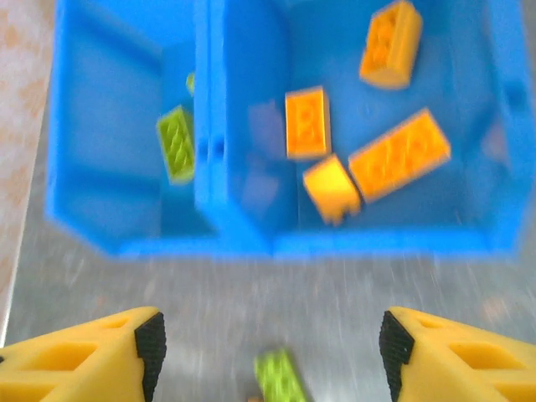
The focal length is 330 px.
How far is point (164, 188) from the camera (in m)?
0.342
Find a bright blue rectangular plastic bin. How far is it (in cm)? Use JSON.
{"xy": [263, 49], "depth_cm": 24.2}
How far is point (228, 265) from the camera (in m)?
0.307
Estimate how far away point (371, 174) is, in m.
0.236
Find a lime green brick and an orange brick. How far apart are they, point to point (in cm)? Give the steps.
Lime green brick: at (176, 126), depth ≈ 31.4 cm
Orange brick: at (307, 106), depth ≈ 26.0 cm
Difference in the image plane ≈ 12.0 cm
Depth difference = 31.4 - 26.0 = 5.4 cm
Distance = √(difference in the image plane² + depth difference²) = √(12.0² + 5.4²) = 13.2 cm
